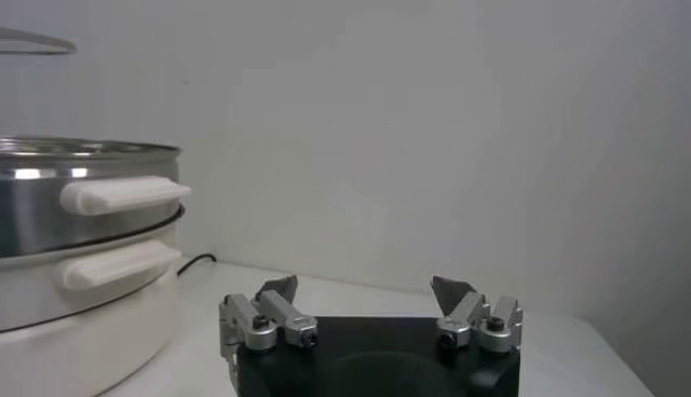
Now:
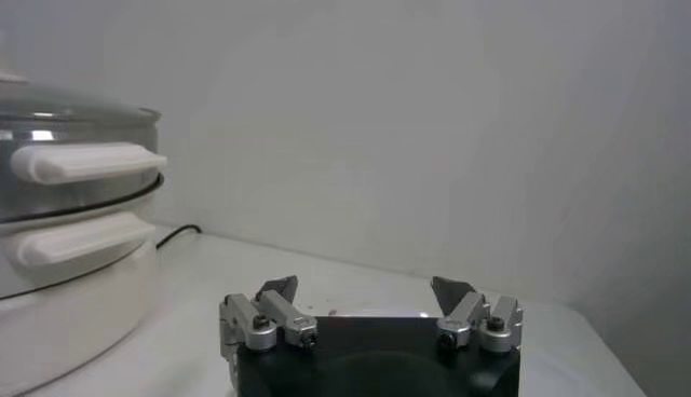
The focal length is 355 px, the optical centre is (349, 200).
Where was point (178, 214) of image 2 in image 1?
[193, 244]
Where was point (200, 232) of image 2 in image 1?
[215, 260]
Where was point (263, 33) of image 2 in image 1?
[270, 72]
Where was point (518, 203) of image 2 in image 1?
[519, 217]
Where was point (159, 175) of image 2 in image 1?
[180, 206]
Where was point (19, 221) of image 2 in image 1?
[65, 249]
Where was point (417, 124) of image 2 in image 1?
[417, 148]
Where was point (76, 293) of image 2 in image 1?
[109, 317]
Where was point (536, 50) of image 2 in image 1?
[523, 74]
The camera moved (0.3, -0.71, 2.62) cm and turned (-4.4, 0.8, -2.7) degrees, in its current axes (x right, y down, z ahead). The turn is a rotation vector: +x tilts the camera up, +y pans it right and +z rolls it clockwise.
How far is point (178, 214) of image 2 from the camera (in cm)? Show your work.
Same point in image 1: (193, 244)
Lens distortion: small
Without the rotation = (193, 244) rotated by (4.4, -0.8, 2.7) degrees = (187, 209)
Shift in x = 187 - 178 = 9 px, too small to triangulate
Depth by eye ≈ 65.2 cm
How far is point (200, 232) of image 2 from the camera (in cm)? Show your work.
Same point in image 1: (215, 260)
Lens distortion: small
Without the rotation = (215, 260) rotated by (4.4, -0.8, 2.7) degrees = (209, 226)
Shift in x = 209 - 200 = 9 px, too small to triangulate
Depth by eye ≈ 64.5 cm
